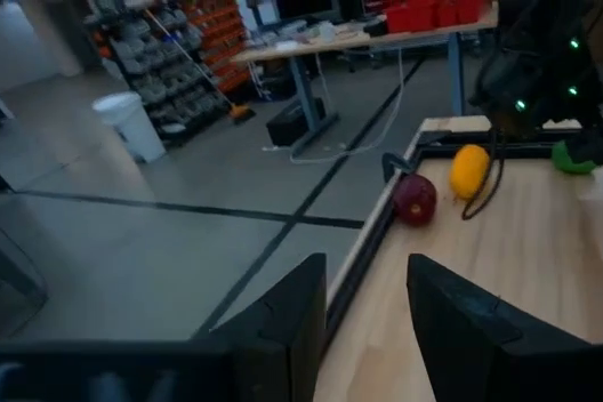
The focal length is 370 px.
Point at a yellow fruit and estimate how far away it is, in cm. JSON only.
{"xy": [471, 171], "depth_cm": 56.5}
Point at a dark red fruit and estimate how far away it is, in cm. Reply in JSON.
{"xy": [416, 202], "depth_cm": 52.8}
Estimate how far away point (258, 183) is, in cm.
272.5
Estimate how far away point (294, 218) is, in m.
2.22
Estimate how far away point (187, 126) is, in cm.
390.8
